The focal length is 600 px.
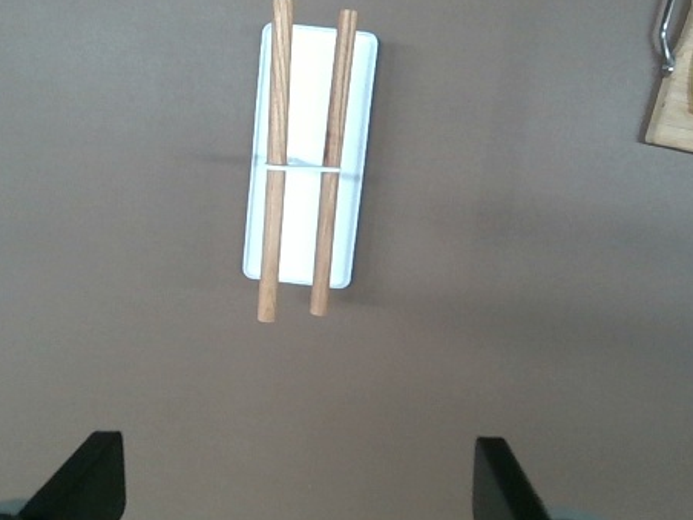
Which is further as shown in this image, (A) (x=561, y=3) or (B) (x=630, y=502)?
(B) (x=630, y=502)

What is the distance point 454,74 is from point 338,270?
211mm

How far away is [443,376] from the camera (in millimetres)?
606

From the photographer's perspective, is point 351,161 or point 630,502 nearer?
point 351,161

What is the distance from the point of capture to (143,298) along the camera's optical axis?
59.1 cm

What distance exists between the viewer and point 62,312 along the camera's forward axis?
59.5 cm

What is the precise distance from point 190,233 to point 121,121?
0.12 metres

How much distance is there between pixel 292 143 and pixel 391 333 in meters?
0.21

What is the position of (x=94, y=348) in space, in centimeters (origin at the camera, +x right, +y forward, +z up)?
(-25.8, 60.3, -9.1)

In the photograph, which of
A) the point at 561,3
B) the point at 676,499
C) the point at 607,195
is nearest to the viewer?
the point at 561,3

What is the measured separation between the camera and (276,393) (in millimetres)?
611

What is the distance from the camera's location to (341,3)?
0.53 m

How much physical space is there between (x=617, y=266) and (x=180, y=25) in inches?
18.64

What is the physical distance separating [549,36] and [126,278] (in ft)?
1.52

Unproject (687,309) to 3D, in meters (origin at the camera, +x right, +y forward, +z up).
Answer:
(0.337, 0.589, -0.048)

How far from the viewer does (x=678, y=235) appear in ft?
1.88

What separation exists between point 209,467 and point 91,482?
1.753ft

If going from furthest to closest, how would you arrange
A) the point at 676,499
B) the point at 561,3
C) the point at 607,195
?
the point at 676,499, the point at 607,195, the point at 561,3

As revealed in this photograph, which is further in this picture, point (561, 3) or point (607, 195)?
point (607, 195)

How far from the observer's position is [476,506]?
0.15 metres

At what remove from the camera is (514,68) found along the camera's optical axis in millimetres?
543

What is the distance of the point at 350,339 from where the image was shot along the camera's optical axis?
599mm

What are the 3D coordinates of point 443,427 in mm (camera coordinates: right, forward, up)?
(100, 617, -172)
